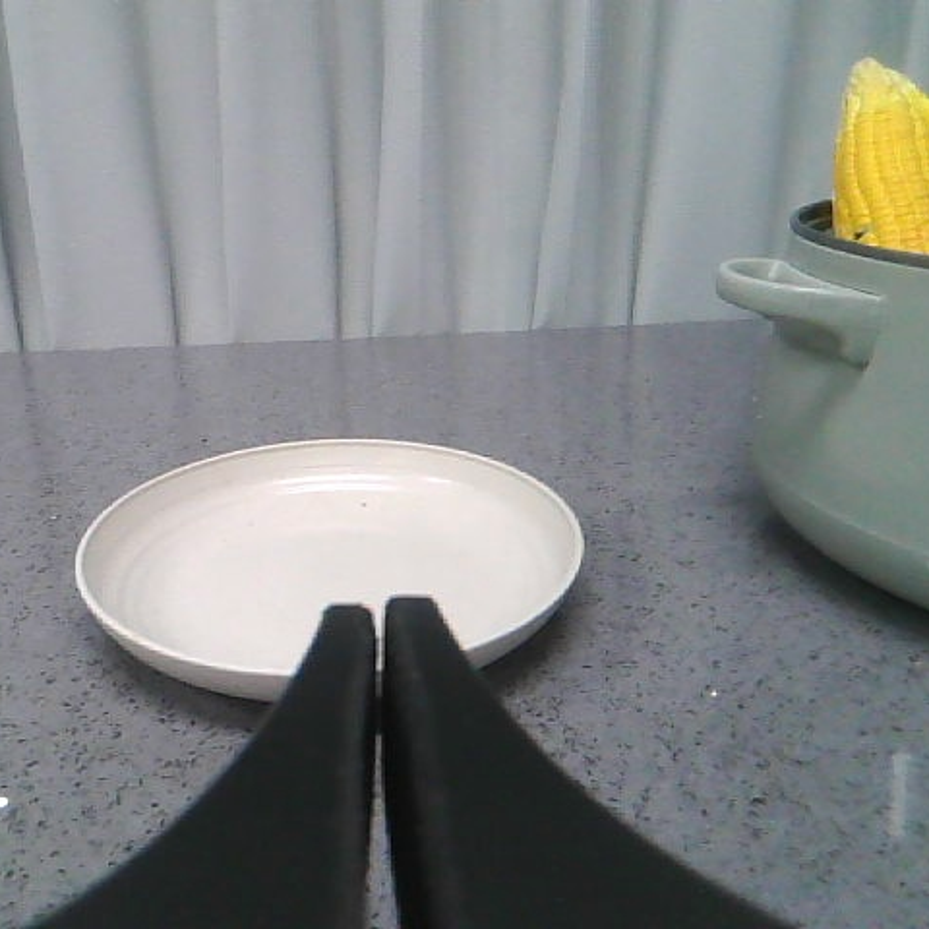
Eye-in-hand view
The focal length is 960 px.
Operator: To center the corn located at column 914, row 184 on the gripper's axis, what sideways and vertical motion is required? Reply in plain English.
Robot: Slide 22.0 cm to the right and 2.0 cm up.
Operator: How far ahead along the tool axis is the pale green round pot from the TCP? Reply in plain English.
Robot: The pale green round pot is 21.0 cm ahead.
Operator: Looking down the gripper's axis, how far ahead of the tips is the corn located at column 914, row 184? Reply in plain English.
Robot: Looks like 29.0 cm.
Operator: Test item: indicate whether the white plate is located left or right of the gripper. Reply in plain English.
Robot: That's left.
